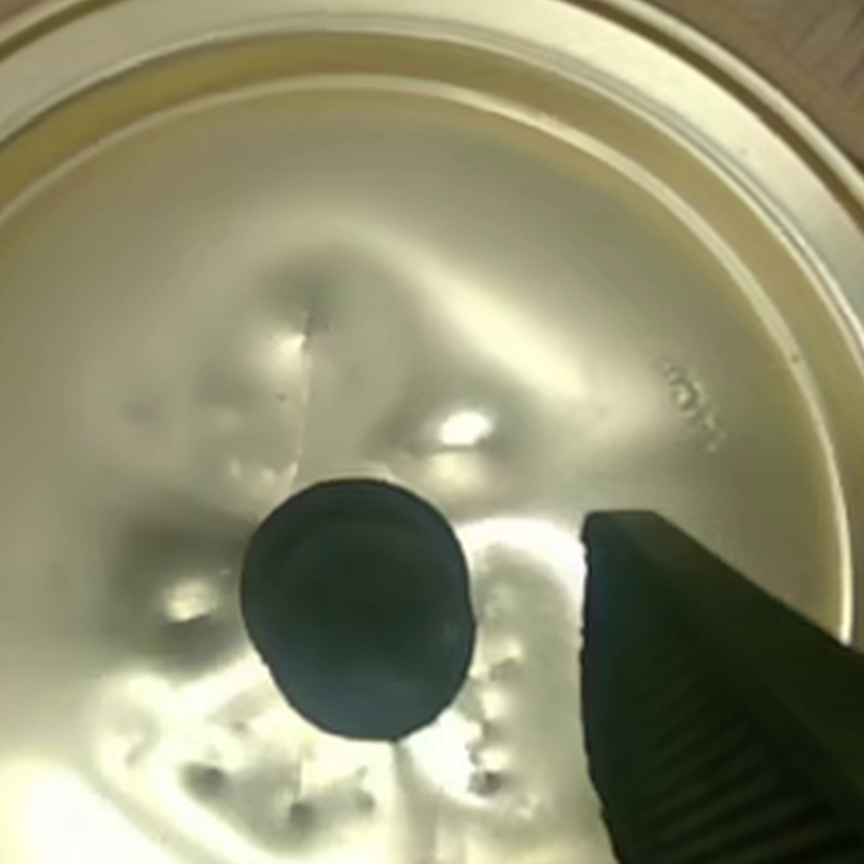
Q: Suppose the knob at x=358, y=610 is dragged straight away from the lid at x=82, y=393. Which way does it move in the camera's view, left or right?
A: right
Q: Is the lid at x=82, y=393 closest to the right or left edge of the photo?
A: left
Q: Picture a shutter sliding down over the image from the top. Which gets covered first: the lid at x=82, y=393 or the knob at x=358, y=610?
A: the lid
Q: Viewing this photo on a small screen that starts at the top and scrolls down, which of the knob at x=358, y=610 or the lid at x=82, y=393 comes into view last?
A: the knob
